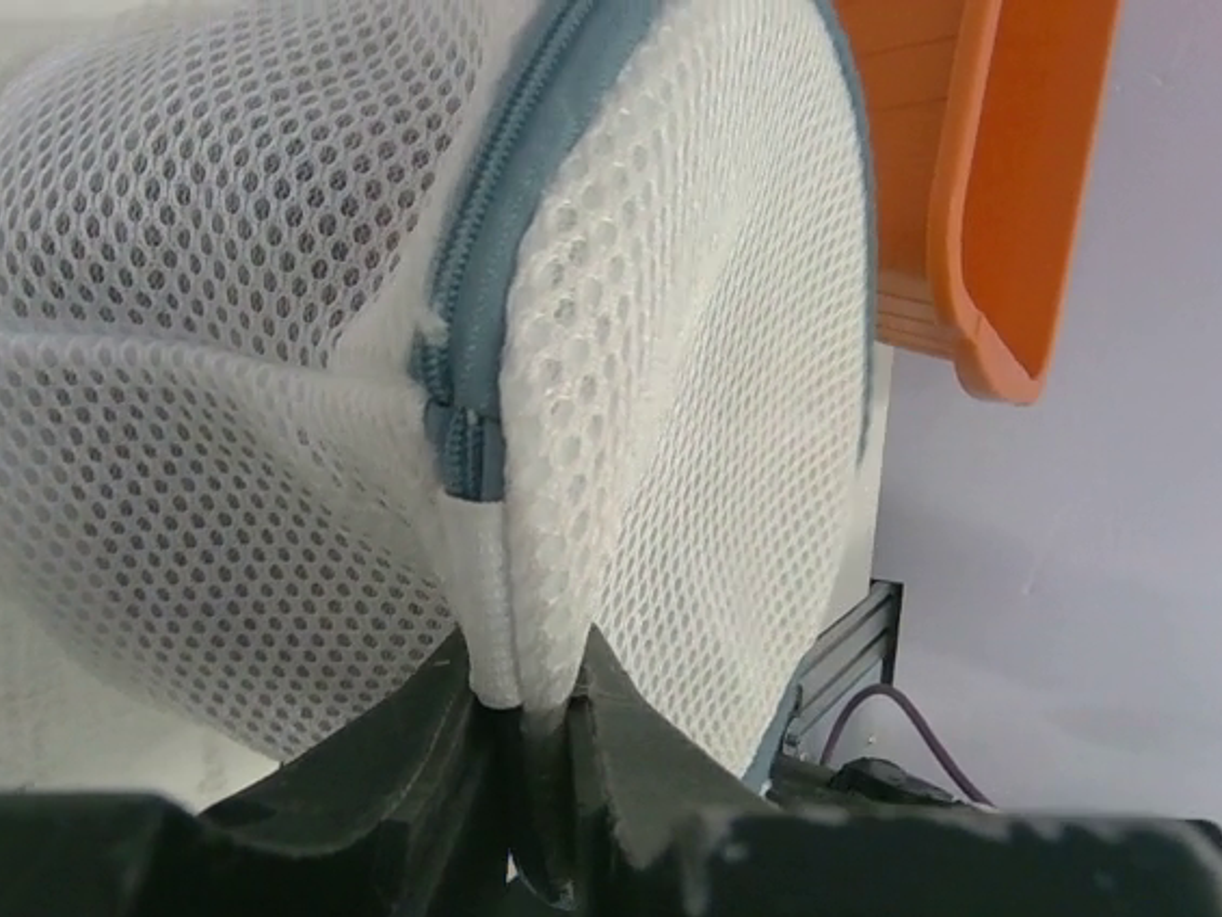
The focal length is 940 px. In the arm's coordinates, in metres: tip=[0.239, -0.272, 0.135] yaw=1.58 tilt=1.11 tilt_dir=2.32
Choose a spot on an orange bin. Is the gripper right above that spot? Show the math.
Orange bin: pixel (980, 70)
Spot straight below the gripper: (103, 529)
Error right in the picture ≈ 0.301 m
Error up in the picture ≈ 0.141 m
Picture right, in the arm's axes = (cos(yaw), sin(yaw)) = (cos(1.58), sin(1.58)) = (-0.009, 1.000)
Picture up, in the arm's axes = (-sin(yaw), cos(yaw)) = (-1.000, -0.009)
Move = error right · picture right + error up · picture up = 0.301 · (-0.009, 1.000) + 0.141 · (-1.000, -0.009) = (-0.144, 0.300) m
Target = tip + move = (0.239, -0.272) + (-0.144, 0.300) = (0.095, 0.028) m
Length of the move = √((-0.144)² + 0.300²) = 0.333 m
Lined up (within 0.02 m)? 0.333 ≥ 0.02, so no
